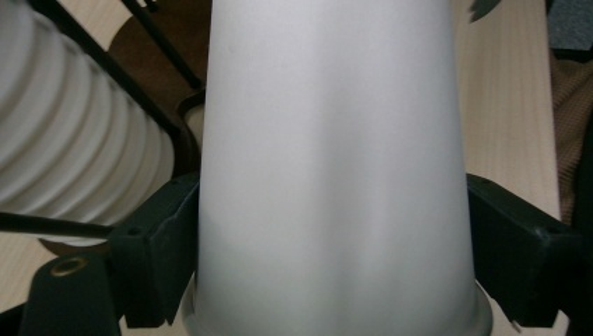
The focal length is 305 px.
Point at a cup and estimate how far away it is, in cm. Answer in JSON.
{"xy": [329, 140], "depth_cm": 5.7}
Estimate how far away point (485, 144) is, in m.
0.170
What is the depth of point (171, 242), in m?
0.068
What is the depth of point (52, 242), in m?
0.170
